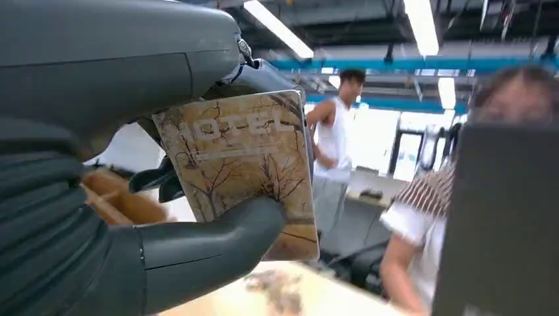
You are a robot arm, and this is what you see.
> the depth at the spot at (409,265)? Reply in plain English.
The camera is separated from the spot at (409,265) by 812mm.
